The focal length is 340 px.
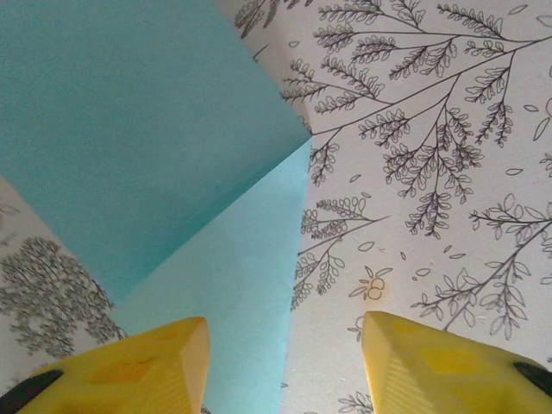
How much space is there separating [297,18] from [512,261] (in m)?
0.13

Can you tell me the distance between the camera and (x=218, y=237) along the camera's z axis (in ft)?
0.46

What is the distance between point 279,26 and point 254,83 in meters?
0.03

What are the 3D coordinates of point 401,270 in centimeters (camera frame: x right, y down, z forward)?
(4.8, 2.5, 13.1)

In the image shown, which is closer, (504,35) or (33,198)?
(504,35)

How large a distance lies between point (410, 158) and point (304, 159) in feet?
0.14

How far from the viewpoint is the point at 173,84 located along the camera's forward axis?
14.4cm

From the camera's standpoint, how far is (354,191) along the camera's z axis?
0.439 feet

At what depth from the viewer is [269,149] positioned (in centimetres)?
13.9

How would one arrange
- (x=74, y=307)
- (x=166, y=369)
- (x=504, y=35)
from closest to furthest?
(x=166, y=369), (x=504, y=35), (x=74, y=307)

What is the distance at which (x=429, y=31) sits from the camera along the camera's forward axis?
12.9 centimetres

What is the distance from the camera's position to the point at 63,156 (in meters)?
0.15

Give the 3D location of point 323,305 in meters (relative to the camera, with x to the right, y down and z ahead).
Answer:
(0.018, 0.040, 0.136)

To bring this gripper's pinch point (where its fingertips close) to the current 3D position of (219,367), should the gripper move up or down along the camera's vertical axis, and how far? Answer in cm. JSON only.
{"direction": "down", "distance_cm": 3.4}

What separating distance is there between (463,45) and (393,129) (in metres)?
0.04

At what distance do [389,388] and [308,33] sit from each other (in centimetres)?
12.8

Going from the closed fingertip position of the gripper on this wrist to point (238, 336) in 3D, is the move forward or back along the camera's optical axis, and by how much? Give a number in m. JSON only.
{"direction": "forward", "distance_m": 0.047}

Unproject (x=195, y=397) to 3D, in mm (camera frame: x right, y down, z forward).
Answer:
(-21, 47, 82)

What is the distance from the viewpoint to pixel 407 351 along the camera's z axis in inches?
2.68

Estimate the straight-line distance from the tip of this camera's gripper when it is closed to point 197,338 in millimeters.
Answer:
24

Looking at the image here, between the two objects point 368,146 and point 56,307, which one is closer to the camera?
point 368,146

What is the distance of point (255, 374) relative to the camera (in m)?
0.14

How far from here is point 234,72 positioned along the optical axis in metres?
0.14

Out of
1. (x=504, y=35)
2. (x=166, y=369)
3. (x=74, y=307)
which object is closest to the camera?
(x=166, y=369)

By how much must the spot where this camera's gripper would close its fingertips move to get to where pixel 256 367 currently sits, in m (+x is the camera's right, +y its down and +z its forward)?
(-0.011, 0.033, 0.047)

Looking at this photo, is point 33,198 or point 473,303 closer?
point 473,303

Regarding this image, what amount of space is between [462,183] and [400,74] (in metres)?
0.05
